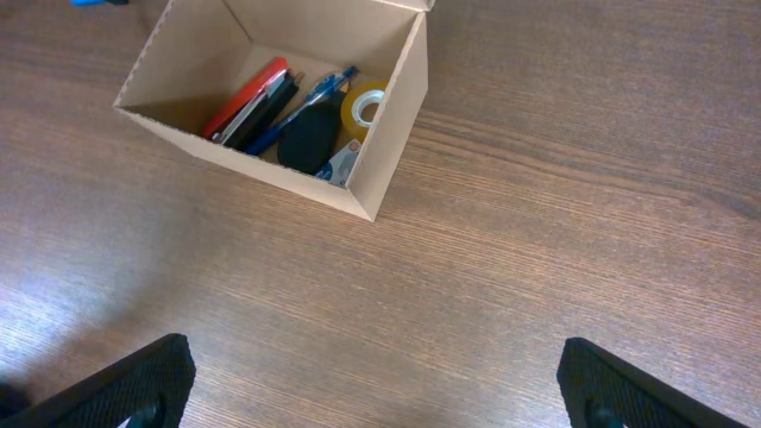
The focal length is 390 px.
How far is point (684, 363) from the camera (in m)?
0.279
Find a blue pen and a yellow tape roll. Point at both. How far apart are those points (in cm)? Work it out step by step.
Blue pen: at (334, 82), depth ≈ 35.6 cm
Yellow tape roll: at (365, 95), depth ≈ 34.1 cm
Gap across the image ≈ 3.4 cm
Depth gap = 35.6 - 34.1 = 1.5 cm
Total distance = √(gap across the image² + depth gap²) = √(3.4² + 1.5²) = 3.7 cm
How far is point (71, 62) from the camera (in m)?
0.423
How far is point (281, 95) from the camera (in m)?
0.358
